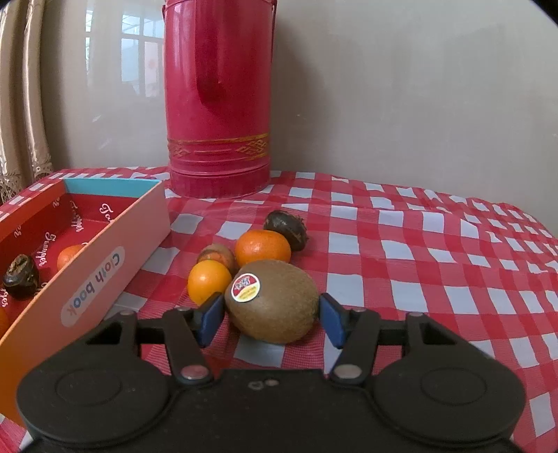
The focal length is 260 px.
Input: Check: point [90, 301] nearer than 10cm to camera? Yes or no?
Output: No
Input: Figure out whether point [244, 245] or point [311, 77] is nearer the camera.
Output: point [244, 245]
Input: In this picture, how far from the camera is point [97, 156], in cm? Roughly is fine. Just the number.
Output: 50
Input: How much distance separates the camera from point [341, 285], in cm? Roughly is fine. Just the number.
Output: 20
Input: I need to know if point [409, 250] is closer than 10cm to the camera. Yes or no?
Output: No
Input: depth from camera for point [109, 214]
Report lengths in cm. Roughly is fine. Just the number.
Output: 26
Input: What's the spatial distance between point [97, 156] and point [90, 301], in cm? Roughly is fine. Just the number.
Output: 52
